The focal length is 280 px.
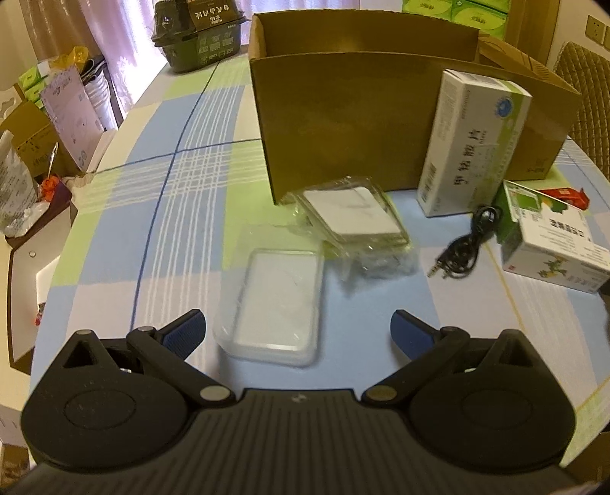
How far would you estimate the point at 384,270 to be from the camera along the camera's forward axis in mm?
195

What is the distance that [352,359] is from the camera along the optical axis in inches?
6.29

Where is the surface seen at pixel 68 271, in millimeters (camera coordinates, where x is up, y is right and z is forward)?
(-27, -225, 208)

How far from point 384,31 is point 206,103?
0.27 metres

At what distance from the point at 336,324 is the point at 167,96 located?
0.46m

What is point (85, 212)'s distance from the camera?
0.840 ft

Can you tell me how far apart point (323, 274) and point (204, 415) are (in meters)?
0.15

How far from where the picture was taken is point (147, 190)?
0.27 m

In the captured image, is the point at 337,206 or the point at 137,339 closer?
the point at 137,339

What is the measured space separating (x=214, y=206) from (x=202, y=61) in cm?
41.4

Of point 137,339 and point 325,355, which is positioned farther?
point 325,355

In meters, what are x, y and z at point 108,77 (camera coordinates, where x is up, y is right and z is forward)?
(0.888, -1.021, 1.074)

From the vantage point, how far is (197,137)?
0.32 metres

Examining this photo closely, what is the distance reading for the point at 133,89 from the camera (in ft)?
3.99

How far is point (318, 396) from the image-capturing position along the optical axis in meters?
0.06

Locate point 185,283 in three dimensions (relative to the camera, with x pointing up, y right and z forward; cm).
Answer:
(-3.0, -8.4, 19.8)

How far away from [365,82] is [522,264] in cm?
17.9

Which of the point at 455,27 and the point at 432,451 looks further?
the point at 455,27

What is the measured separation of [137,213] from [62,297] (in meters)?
0.11

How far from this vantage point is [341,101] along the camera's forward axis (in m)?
0.17

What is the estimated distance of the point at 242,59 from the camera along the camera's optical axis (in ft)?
1.58

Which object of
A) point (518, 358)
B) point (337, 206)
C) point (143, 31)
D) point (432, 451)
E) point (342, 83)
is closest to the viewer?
point (432, 451)

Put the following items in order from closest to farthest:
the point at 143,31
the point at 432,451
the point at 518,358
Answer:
1. the point at 432,451
2. the point at 518,358
3. the point at 143,31
